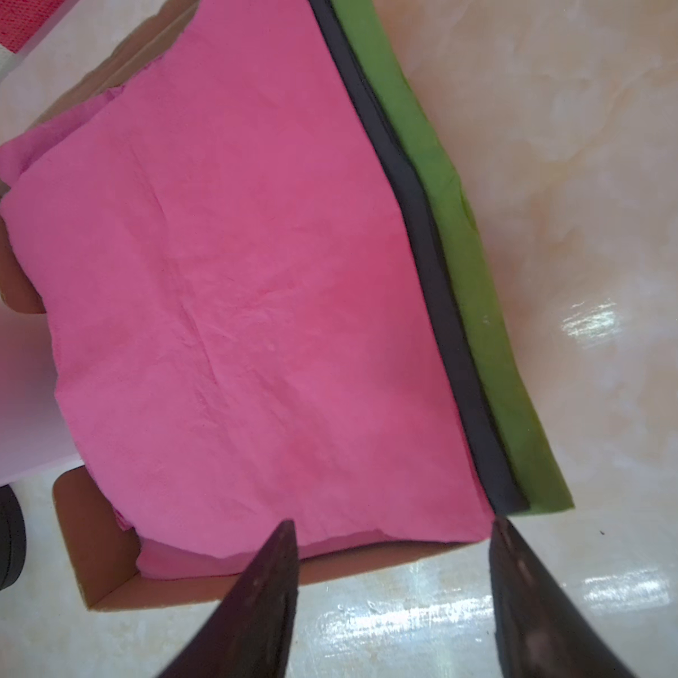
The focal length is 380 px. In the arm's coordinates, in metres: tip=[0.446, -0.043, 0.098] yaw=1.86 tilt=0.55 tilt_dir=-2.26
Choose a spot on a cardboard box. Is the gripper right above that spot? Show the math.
Cardboard box: at (101, 549)
Where the gripper would land: (412, 507)
Error right in the picture ≈ -0.159 m
Error up in the picture ≈ -0.052 m
Picture right, in the arm's axes = (cos(yaw), sin(yaw)) = (cos(1.86), sin(1.86)) = (-0.285, 0.958)
Picture up, in the arm's axes = (-sin(yaw), cos(yaw)) = (-0.958, -0.285)
Move = error right × picture right + error up × picture up = -0.159 × (-0.285, 0.958) + (-0.052) × (-0.958, -0.285) = (0.095, -0.138) m
Target = tip + move = (0.446, -0.043) + (0.095, -0.138) = (0.541, -0.181) m
Length of the move = √(0.095² + (-0.138)²) = 0.168 m
Lined up (within 0.02 m)? 0.168 ≥ 0.02, so no
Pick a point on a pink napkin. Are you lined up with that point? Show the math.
Pink napkin: at (200, 205)
Where the gripper would land: (412, 507)
Error right in the picture ≈ -0.089 m
Error up in the picture ≈ 0.094 m
Picture right, in the arm's axes = (cos(yaw), sin(yaw)) = (cos(1.86), sin(1.86)) = (-0.285, 0.958)
Picture up, in the arm's axes = (-sin(yaw), cos(yaw)) = (-0.958, -0.285)
Move = error right × picture right + error up × picture up = -0.089 × (-0.285, 0.958) + 0.094 × (-0.958, -0.285) = (-0.065, -0.112) m
Target = tip + move = (0.446, -0.043) + (-0.065, -0.112) = (0.381, -0.155) m
Length of the move = √((-0.065)² + (-0.112)²) = 0.129 m
Lined up (within 0.02 m)? 0.129 ≥ 0.02, so no
